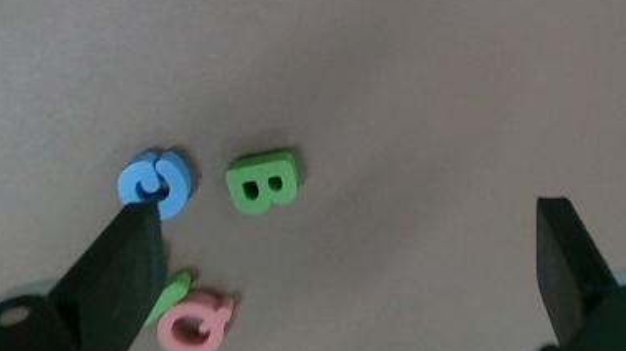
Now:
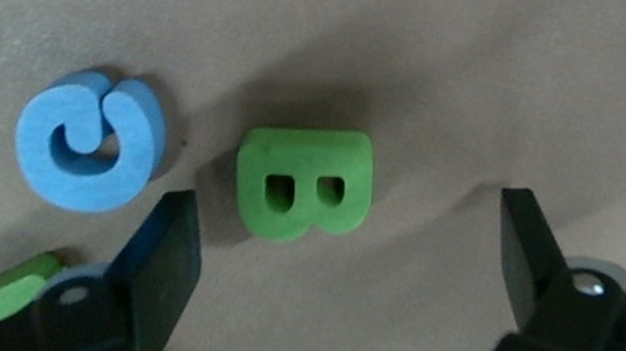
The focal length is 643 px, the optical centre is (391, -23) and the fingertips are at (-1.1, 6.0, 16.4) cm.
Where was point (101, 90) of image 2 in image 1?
[153, 160]
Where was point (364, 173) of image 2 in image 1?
[289, 171]
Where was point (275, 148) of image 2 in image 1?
[243, 169]
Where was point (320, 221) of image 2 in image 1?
[274, 199]
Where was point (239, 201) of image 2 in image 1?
[232, 198]
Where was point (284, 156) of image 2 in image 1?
[248, 172]
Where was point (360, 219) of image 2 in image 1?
[294, 193]
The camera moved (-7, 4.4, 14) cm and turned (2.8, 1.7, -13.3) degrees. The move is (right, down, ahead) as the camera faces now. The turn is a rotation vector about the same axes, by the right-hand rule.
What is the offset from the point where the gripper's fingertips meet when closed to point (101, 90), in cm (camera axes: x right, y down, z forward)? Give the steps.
Same point in image 1: (153, 160)
Lens distortion: small
Without the rotation = (153, 160) rotated by (-2.8, -1.7, 13.3) degrees = (87, 133)
Shift in y = 133 - 90 = 43 px
Pixels from centre = 133 - (-23) = 156 px
Depth = (focal length × move down - pixels from centre × move ahead) / shift = (643 × 4.4 - 156 × 14) / 43 = (2829.2 - 2184) / 43 = 645.2 / 43 = 15.0 cm
Right of the camera = (x - centre x) × depth / focal length = (101 - 391) × 15.0 / 643 = -6.8 cm
Down from the camera = (y - centre y) × depth / focal length = (90 - (-23)) × 15.0 / 643 = 2.6 cm
From the fingertips = (right, down, depth) - fingertips = (-6.8, 2.6, 15.0) - (-1.1, 6.0, 16.4) = (-5.7, -3.4, -1.4) cm
Between the fingers? no
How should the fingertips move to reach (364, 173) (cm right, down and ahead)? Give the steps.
Same point in image 1: (289, 171)
Lens distortion: small
Without the rotation = (289, 171) rotated by (-2.8, -1.7, 13.3) degrees = (221, 175)
Shift in x = 221 - 364 = -143 px
Pixels from centre = 221 - 391 = -170 px
Depth = (focal length × move right - pixels from centre × move ahead) / shift = (643 × (-7) - (-170) × 14) / (-143) = (-4501 - (-2380)) / (-143) = -2121 / (-143) = 14.8 cm
Right of the camera = (x - centre x) × depth / focal length = (364 - 391) × 14.8 / 643 = -0.6 cm
Down from the camera = (y - centre y) × depth / focal length = (173 - (-23)) × 14.8 / 643 = 4.5 cm
From the fingertips = (right, down, depth) - fingertips = (-0.6, 4.5, 14.8) - (-1.1, 6.0, 16.4) = (0.5, -1.5, -1.6) cm
Between the fingers? maybe
